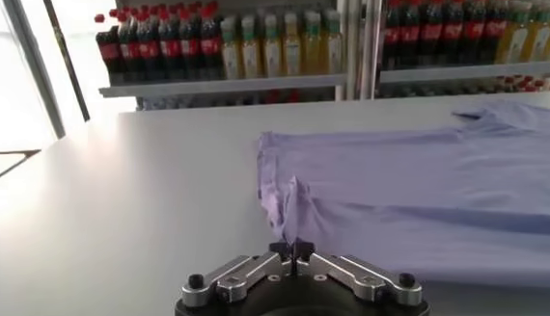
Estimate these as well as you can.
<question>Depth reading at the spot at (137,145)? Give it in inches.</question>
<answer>19.6</answer>
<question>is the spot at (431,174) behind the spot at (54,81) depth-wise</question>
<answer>no</answer>
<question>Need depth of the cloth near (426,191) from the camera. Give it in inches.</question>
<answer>12.8</answer>
